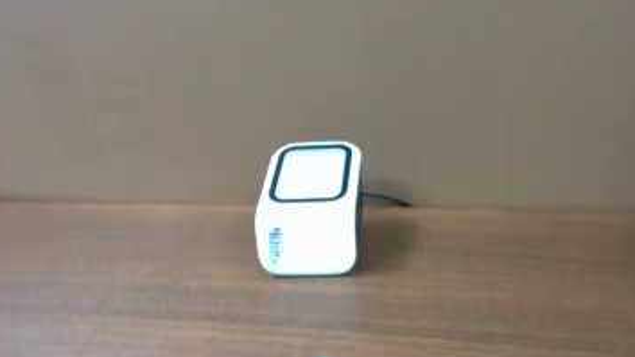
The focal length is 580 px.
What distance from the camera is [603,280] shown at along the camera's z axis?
45.7 centimetres

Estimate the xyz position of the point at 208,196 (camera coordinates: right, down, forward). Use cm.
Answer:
(-12.7, 2.3, 71.6)

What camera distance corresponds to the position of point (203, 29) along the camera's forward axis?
63.6 centimetres

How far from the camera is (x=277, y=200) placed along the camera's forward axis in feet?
1.733

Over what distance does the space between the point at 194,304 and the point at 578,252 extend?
34.2 cm

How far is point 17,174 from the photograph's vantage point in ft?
2.584

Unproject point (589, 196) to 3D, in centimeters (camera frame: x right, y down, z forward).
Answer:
(28.3, 1.8, 58.0)

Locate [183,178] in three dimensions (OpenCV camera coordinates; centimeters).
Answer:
(-15.6, 0.1, 71.6)

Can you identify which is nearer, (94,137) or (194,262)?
(194,262)

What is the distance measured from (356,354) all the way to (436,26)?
1.066 feet

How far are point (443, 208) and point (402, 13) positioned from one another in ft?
0.681

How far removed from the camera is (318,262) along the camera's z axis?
0.514m

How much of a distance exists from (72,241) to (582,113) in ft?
1.802

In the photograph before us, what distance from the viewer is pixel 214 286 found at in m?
0.527

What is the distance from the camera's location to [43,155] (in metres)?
0.763

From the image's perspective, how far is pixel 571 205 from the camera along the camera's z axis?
1.932ft

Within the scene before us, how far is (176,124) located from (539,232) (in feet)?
1.365

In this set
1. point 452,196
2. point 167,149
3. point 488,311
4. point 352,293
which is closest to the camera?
point 488,311

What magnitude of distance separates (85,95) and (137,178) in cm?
11.0

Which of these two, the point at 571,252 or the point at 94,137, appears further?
the point at 94,137

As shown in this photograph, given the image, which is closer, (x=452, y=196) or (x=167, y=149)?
(x=452, y=196)

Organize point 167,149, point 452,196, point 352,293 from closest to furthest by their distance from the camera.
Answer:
point 352,293
point 452,196
point 167,149

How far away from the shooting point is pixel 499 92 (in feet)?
1.862
